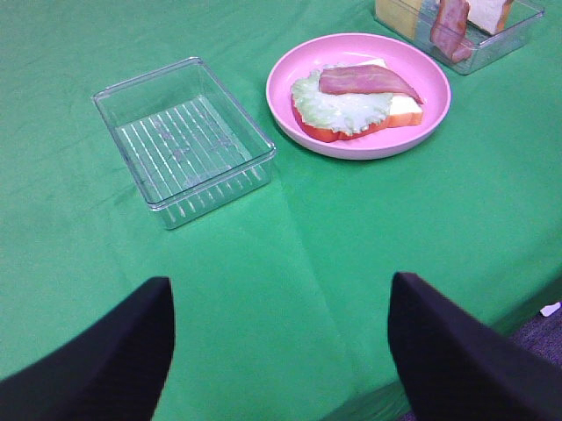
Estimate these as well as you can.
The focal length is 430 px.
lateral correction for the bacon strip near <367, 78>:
Right by 10.9 cm
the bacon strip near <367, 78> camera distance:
50.8 cm
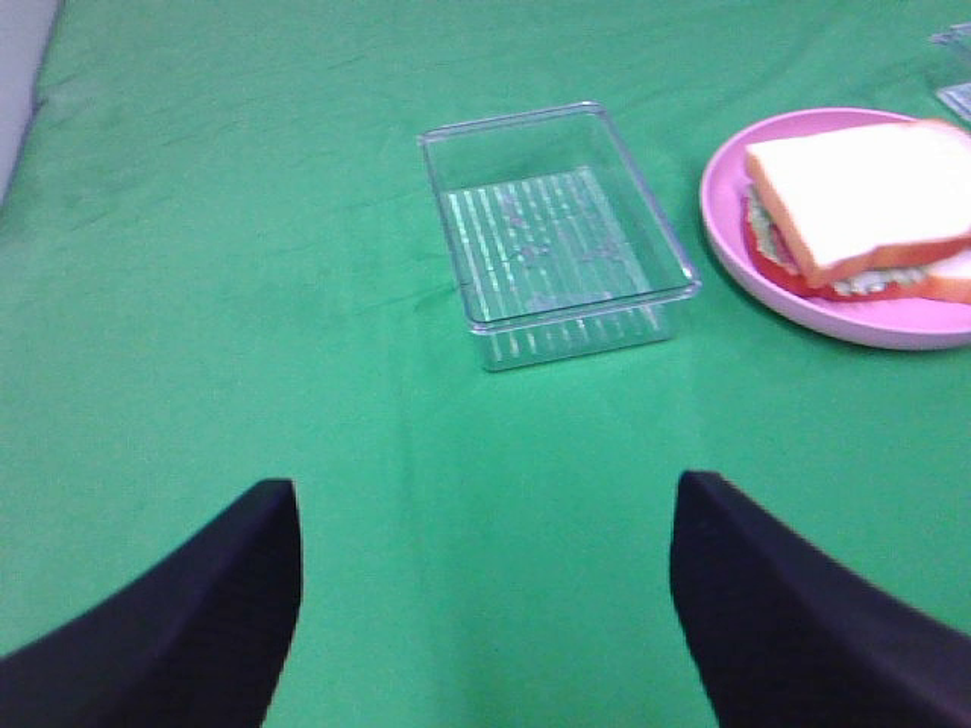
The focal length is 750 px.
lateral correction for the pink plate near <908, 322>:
Right by 25.6 cm
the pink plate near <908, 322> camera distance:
44.6 cm
